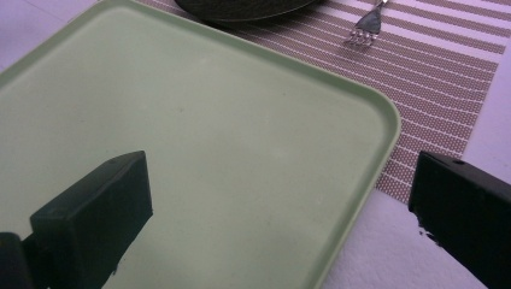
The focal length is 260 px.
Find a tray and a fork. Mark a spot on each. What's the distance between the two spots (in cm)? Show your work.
Tray: pixel (265, 135), depth ≈ 21.0 cm
Fork: pixel (364, 33), depth ≈ 25.2 cm
Gap in the image plane ≈ 14.0 cm
Depth gap = 25.2 - 21.0 = 4.2 cm
Straight-line distance = √(gap in the image plane² + depth gap²) = √(14.0² + 4.2²) = 14.6 cm
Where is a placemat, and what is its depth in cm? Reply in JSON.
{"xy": [428, 63], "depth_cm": 22.6}
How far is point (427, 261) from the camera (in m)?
0.155
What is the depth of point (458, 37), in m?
0.235
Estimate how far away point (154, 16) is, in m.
0.307
